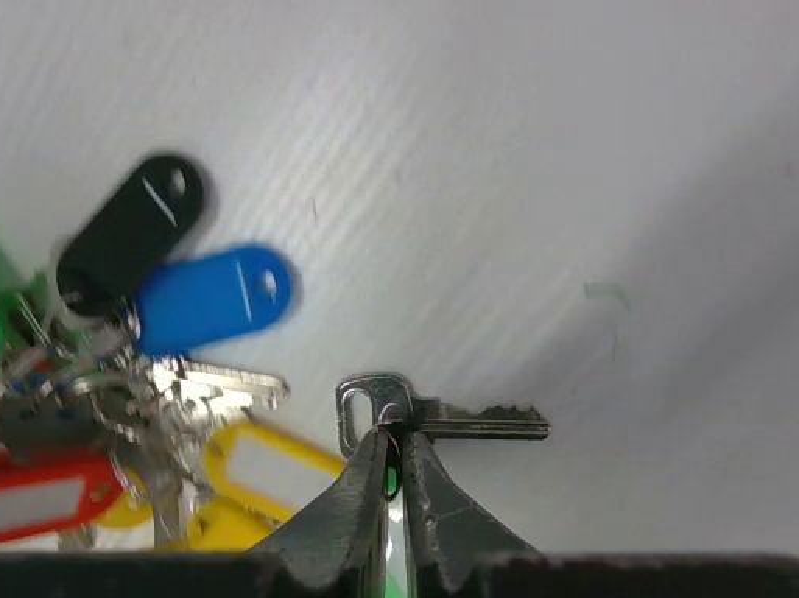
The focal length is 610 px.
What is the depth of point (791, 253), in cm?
12.3
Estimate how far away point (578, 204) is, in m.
0.130
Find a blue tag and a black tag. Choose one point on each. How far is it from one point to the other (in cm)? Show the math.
Blue tag: pixel (235, 291), depth ≈ 14.6 cm
Black tag: pixel (156, 206), depth ≈ 14.5 cm
Offset in the image plane ≈ 2.8 cm
Depth offset = 14.6 − 14.5 = 0.1 cm
Distance = √(offset in the image plane² + depth offset²) = √(2.8² + 0.1²) = 2.8 cm
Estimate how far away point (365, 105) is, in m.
0.133
